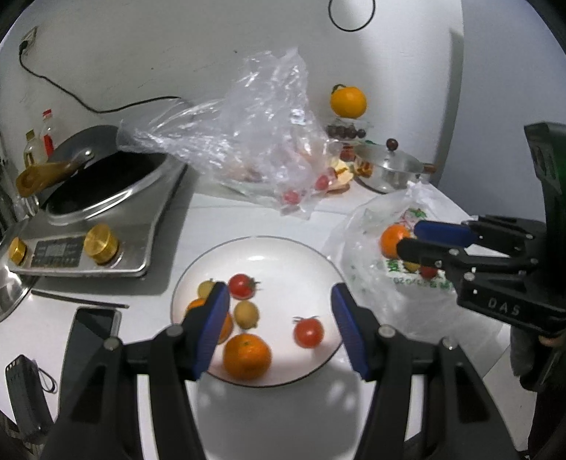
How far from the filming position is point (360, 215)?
31.2 cm

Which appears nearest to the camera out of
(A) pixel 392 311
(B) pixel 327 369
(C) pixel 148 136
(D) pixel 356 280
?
(B) pixel 327 369

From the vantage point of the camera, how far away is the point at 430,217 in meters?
0.312

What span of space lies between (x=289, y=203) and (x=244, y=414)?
0.309 metres

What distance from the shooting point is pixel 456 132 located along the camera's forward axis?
1.600 feet

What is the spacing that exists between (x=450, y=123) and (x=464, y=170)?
16.17 inches

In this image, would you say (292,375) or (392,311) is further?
(392,311)

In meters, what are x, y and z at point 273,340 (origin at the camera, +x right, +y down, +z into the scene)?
(-0.009, 0.105, 0.197)

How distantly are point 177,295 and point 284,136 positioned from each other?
28.7 centimetres

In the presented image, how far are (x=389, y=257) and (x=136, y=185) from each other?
1.217 ft

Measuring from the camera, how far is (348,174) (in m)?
0.440

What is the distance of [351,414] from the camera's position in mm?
140

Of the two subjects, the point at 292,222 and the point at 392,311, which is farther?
the point at 292,222

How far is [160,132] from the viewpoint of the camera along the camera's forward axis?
35.4cm

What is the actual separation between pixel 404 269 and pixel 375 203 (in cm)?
10.9

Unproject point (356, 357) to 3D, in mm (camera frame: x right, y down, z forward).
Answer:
(29, 49, 74)

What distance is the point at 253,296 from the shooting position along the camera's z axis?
238 millimetres

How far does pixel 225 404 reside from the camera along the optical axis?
0.148 meters

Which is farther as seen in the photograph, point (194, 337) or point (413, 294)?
point (413, 294)

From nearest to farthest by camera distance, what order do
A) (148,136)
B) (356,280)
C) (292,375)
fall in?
(292,375), (356,280), (148,136)

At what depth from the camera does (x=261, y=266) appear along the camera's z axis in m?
0.265

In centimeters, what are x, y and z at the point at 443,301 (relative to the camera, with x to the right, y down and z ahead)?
(21.2, 9.3, 23.0)

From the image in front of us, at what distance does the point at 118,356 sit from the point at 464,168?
790 millimetres
